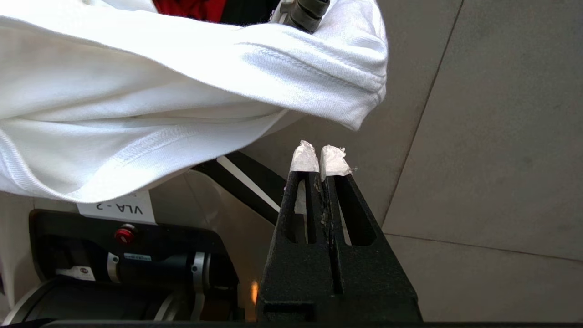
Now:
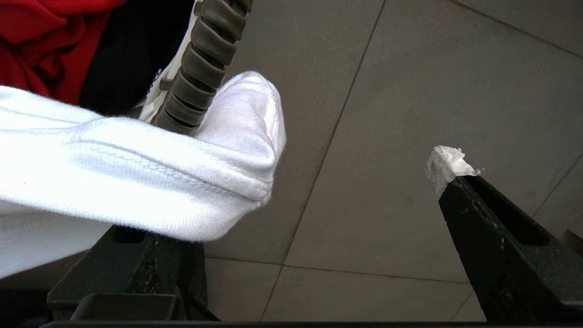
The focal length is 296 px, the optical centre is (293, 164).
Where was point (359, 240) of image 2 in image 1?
[464, 208]
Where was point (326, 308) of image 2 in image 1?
[427, 281]
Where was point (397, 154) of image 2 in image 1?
[509, 107]
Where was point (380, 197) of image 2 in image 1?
[488, 159]
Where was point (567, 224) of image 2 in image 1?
out of view
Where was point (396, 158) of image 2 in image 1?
[507, 112]
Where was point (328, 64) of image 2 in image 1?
[422, 15]
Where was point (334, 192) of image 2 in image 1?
[433, 154]
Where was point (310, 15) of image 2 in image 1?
out of view
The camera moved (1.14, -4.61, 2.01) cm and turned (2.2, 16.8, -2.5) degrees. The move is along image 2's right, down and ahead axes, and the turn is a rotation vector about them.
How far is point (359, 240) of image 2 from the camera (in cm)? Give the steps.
Match in image 1: (464, 208)
Lens distortion: small
Corrected for the turn = (464, 208) rotated by (-2.2, -16.8, 2.5) degrees = (361, 219)
Parallax in y = 219 - 240 = -21 px
Pixels from centre = 219 - 164 = 55 px
Depth = (focal length · move down - pixels from centre · move ahead) / parallax = (296 · (-4.61) - 55 · 2.01) / (-21) = (-1364.56 - 110.55) / (-21) = -1475.11 / (-21) = 70.2 cm
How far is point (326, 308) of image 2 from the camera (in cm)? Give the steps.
Match in image 1: (427, 281)
Lens distortion: small
Corrected for the turn = (427, 281) rotated by (-2.2, -16.8, 2.5) degrees = (329, 288)
Parallax in y = 288 - 308 = -20 px
Pixels from centre = 288 - 164 = 124 px
Depth = (focal length · move down - pixels from centre · move ahead) / parallax = (296 · (-4.61) - 124 · 2.01) / (-20) = (-1364.56 - 249.24) / (-20) = -1613.8 / (-20) = 80.7 cm
